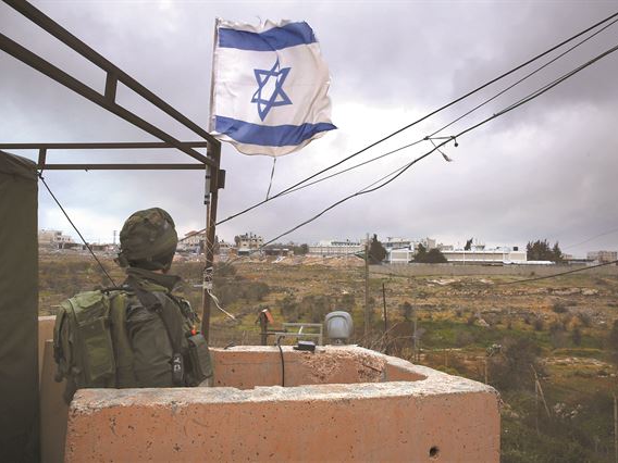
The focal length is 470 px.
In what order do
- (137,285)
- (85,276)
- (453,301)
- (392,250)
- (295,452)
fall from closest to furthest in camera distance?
1. (295,452)
2. (137,285)
3. (85,276)
4. (453,301)
5. (392,250)

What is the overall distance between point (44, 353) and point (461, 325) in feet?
80.1

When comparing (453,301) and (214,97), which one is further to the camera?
(453,301)

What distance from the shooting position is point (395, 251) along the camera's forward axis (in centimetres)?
6360

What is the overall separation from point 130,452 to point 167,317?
60 centimetres

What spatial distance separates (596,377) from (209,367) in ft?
57.6

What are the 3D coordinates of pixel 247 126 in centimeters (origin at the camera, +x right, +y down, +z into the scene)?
(-61, -104, 470)

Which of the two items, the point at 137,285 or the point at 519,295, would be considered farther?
the point at 519,295

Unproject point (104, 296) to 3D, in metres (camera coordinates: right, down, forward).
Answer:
(-0.92, 0.29, 2.15)

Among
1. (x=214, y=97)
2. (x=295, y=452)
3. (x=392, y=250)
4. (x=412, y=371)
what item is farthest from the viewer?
(x=392, y=250)

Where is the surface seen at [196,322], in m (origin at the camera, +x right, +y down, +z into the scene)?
(-0.62, 0.50, 2.63)

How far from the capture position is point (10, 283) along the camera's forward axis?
293cm

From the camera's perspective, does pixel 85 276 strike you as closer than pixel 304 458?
No

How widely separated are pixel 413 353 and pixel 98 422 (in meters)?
12.9

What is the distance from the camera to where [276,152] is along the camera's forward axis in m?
4.76

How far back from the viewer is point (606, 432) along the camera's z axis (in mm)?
10353

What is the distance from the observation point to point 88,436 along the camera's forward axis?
1.71 m

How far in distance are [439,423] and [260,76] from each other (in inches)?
151

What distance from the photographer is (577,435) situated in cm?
963

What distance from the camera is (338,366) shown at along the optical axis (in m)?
3.43

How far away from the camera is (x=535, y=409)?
1087 cm

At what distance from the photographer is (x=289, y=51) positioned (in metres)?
4.99

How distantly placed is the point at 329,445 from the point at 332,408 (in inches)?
5.8
